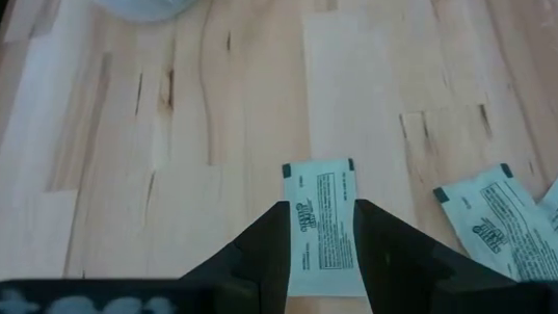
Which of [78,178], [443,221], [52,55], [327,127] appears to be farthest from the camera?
[52,55]

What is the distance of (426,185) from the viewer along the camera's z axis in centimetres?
14.3

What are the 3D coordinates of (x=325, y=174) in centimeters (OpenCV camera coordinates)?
(2.2, 0.8, 15.6)

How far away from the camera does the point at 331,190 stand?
0.500ft

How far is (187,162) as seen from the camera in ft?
0.581

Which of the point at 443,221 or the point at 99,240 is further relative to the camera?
the point at 99,240

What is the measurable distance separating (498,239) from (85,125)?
0.721 ft

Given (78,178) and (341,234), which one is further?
(78,178)

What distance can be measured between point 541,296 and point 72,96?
0.799 feet

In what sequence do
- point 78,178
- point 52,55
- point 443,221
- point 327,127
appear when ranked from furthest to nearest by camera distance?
point 52,55 → point 78,178 → point 327,127 → point 443,221

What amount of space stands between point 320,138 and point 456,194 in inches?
2.56

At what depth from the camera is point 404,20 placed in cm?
17.4

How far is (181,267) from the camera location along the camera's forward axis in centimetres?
15.8

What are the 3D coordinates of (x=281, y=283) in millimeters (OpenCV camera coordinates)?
(1, 30, 79)

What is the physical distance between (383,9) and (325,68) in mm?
47

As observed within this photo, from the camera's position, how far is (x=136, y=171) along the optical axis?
0.183 metres

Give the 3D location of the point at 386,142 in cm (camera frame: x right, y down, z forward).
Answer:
(5.0, -0.7, 15.4)

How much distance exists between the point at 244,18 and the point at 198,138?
3.12 inches

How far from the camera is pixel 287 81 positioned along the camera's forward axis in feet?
0.589

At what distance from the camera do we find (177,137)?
18.4cm

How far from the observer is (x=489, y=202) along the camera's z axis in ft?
0.433

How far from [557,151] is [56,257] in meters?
0.241
